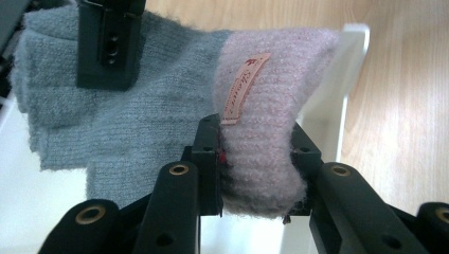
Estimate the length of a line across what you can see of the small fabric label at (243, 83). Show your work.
Real size ≈ 3.3 cm
Opposite edges: (224, 124), (258, 54)
Size in the image = sqrt((258 - 224)^2 + (124 - 54)^2) = 78 px
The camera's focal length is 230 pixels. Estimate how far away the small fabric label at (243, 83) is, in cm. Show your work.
Distance from the camera = focal length * real size / size in the image = 230 * 3.3 / 78 = 9.7 cm
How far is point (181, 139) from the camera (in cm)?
11.6
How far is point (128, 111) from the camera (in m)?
0.116
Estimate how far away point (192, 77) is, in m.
0.127
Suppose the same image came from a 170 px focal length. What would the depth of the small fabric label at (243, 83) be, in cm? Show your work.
Distance from the camera = focal length * real size / size in the image = 170 * 3.3 / 78 = 7.2 cm
